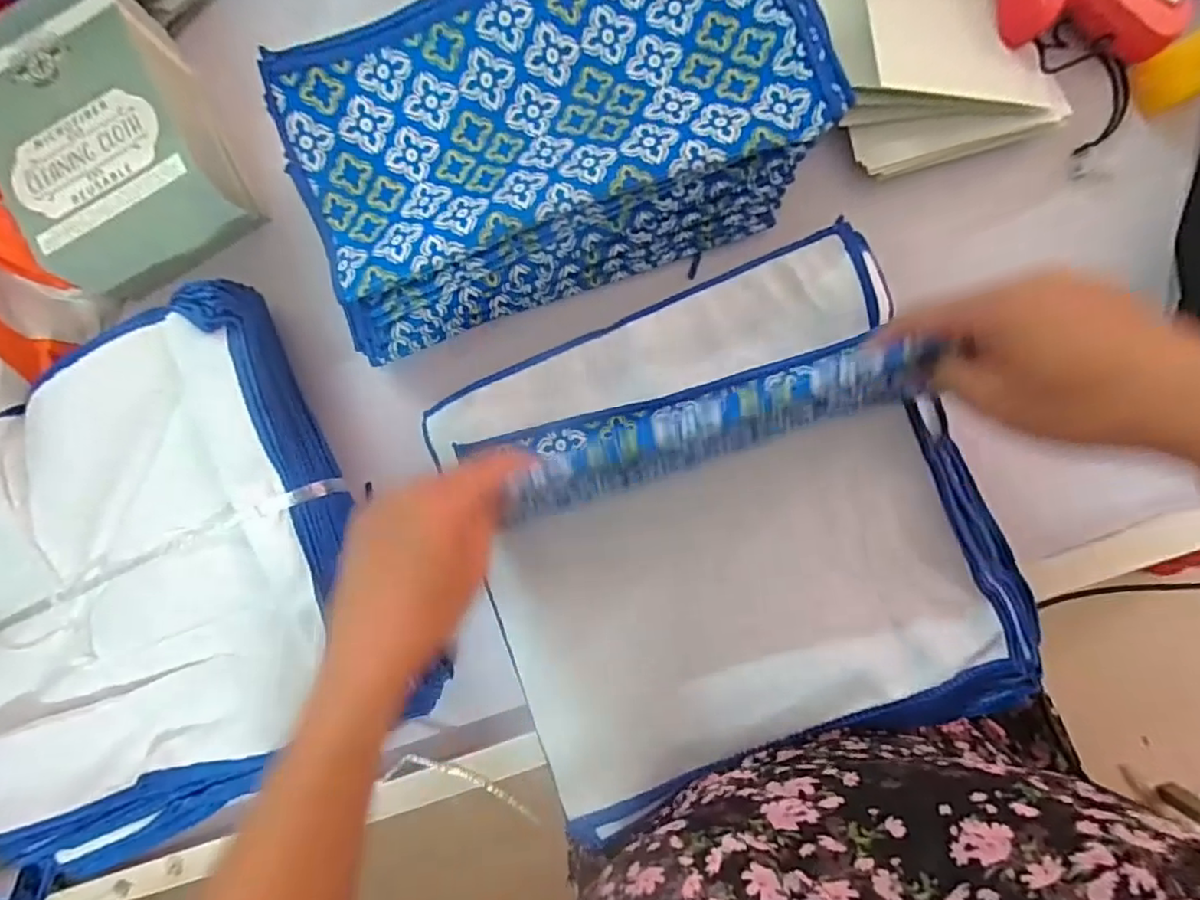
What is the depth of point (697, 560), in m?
0.36
